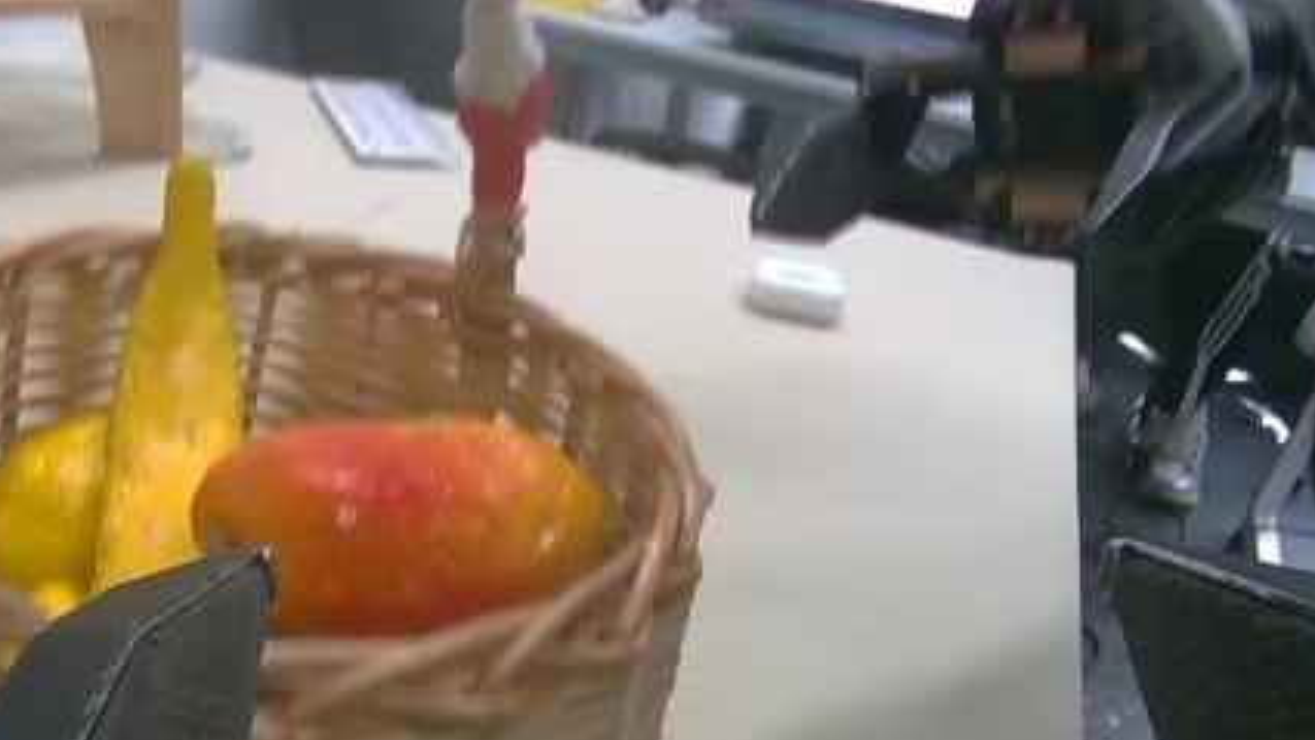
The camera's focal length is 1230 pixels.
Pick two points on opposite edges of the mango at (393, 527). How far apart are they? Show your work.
Real size ≈ 8.7 cm
Endpoints: (196, 533), (611, 521)
Size in pixels = sqrt((611 - 196)^2 + (533 - 521)^2) = 415 px
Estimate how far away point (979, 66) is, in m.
0.315
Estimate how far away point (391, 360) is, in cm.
34.6
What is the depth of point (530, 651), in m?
0.192
